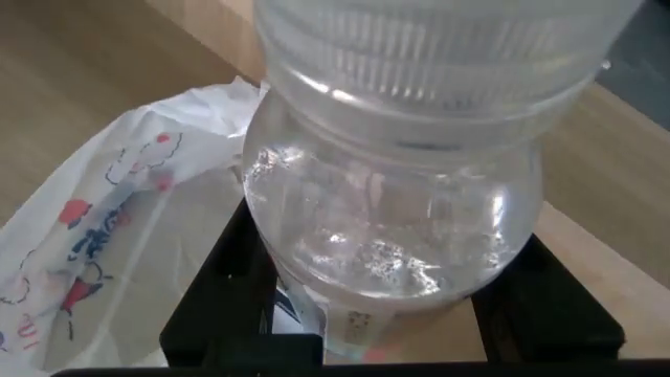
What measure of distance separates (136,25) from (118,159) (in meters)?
0.284

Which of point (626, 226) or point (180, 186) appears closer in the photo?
point (626, 226)

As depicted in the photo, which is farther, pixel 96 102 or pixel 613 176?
pixel 96 102

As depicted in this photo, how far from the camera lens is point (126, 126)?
34.4 cm

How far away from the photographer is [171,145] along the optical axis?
0.388m

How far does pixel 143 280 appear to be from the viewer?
36.8 cm

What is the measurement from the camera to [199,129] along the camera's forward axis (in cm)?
38.1

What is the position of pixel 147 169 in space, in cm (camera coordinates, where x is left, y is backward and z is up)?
(21.7, -39.5, 2.1)

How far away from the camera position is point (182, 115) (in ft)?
1.161

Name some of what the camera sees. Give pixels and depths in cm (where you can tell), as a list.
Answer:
- bag (115,241): 38.1 cm
- bottle (398,199)

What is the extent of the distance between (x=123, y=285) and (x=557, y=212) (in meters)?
0.414

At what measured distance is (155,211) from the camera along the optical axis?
16.01 inches

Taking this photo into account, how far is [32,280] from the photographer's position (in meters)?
0.311

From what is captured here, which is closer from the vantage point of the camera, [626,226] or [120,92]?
[626,226]

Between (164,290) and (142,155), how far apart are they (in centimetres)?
15.0

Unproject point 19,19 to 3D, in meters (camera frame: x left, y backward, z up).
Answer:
(0.432, -0.468, 0.230)

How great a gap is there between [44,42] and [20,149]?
173 mm

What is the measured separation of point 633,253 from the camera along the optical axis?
0.251 metres
